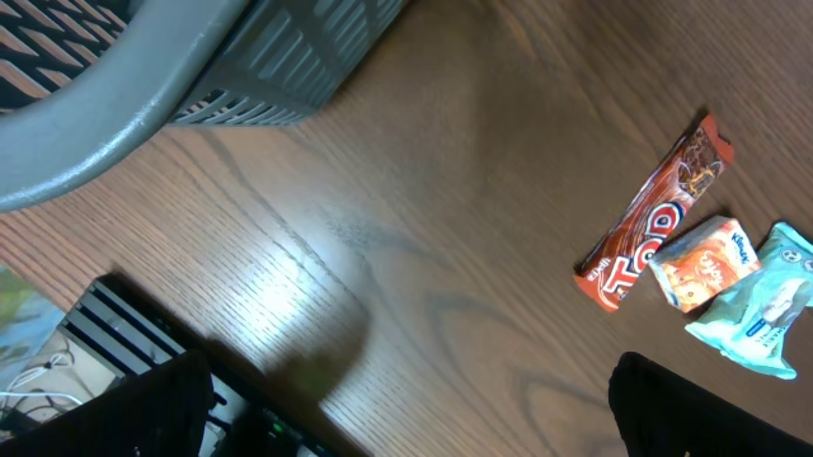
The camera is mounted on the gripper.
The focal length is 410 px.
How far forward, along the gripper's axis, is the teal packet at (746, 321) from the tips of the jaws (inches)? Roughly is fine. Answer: Roughly 8 in.
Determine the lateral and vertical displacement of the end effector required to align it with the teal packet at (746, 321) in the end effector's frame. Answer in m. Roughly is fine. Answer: The in-plane displacement from the gripper axis to the teal packet at (746, 321) amounts to 0.28 m to the right and 0.14 m down.
